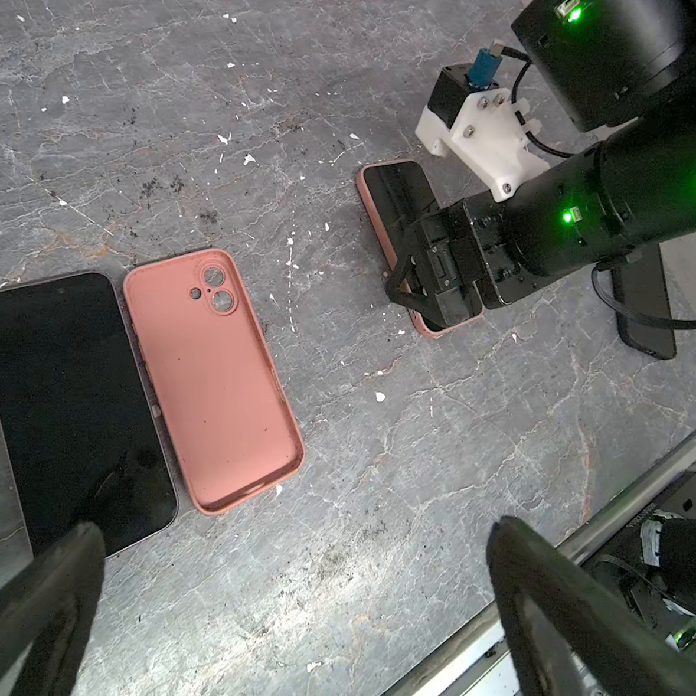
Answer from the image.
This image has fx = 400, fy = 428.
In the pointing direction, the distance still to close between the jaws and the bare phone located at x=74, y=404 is 12 centimeters.
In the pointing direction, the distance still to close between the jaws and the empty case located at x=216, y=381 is 15 centimeters.
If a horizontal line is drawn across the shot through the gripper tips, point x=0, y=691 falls below it.
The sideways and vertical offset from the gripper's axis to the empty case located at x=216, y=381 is 5 centimeters to the left and 6 centimeters down.
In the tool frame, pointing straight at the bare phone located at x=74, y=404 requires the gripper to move down.
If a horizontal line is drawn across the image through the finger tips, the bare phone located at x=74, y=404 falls above it.
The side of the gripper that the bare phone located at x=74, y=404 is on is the left.
